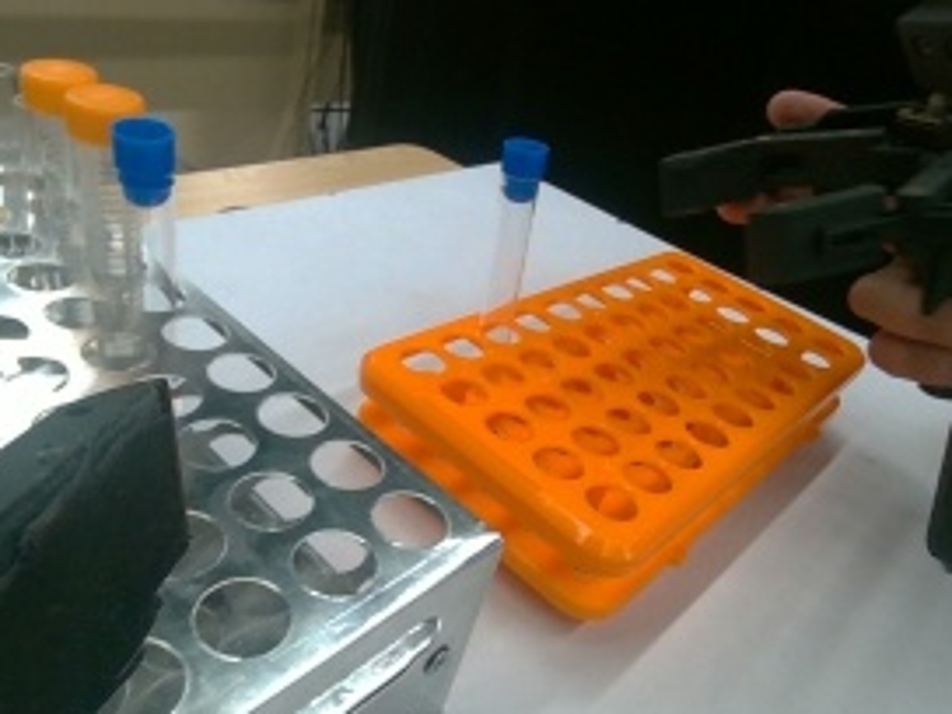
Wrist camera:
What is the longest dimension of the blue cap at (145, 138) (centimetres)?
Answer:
Around 2.3 centimetres, longest side.
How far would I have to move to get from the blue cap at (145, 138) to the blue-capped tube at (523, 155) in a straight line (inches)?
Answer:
About 5.1 inches, straight-line.
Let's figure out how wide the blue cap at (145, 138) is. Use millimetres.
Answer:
14 millimetres or so.
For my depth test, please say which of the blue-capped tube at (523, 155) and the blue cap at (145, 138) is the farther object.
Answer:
The blue-capped tube is the farther one.
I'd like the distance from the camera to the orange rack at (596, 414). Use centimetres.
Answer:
Approximately 28.4 centimetres.
